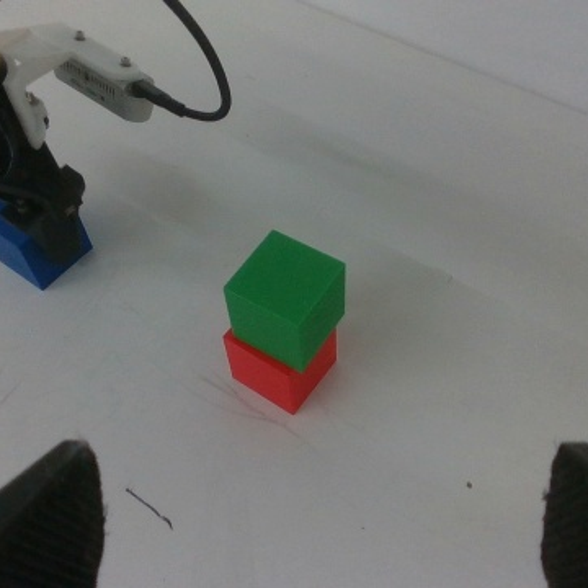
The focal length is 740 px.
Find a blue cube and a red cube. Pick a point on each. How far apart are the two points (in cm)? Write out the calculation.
Blue cube: at (23, 247), depth ≈ 51.1 cm
Red cube: at (278, 368), depth ≈ 44.4 cm
Gap in the image plane ≈ 19.2 cm
Depth gap = 51.1 - 44.4 = 6.7 cm
Total distance = √(gap in the image plane² + depth gap²) = √(19.2² + 6.7²) = 20.3 cm
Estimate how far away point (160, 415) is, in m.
0.479
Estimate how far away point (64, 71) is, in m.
0.475
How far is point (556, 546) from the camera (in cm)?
11.3
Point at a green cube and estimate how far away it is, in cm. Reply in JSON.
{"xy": [285, 293], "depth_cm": 40.5}
